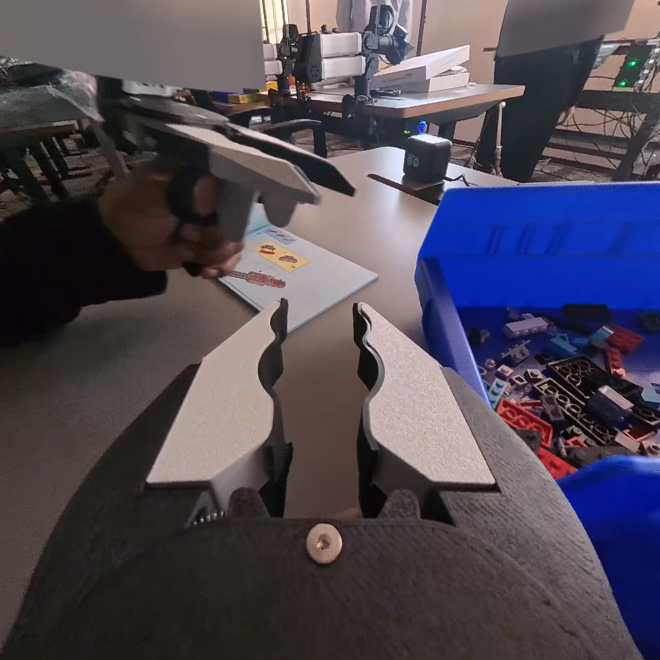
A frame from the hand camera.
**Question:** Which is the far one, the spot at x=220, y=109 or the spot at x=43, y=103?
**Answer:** The spot at x=220, y=109

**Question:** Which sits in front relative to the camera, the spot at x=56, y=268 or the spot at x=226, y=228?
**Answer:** The spot at x=226, y=228

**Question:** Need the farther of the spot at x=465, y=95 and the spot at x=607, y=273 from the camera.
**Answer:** The spot at x=465, y=95

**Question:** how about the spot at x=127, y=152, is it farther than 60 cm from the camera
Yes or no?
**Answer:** No

